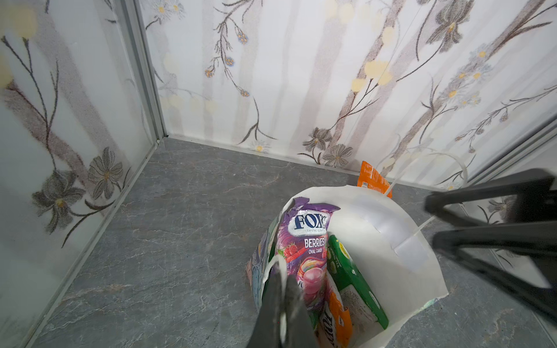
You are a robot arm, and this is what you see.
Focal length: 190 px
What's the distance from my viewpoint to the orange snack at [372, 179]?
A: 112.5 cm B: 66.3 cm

B: 66.3 cm

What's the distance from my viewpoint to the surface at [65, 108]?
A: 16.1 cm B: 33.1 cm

B: 33.1 cm

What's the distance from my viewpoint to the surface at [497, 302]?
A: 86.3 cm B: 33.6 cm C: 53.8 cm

C: 53.8 cm

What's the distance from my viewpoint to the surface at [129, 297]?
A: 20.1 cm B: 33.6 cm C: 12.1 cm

B: 33.6 cm

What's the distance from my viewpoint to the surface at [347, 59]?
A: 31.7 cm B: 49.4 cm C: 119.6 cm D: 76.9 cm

B: 49.4 cm

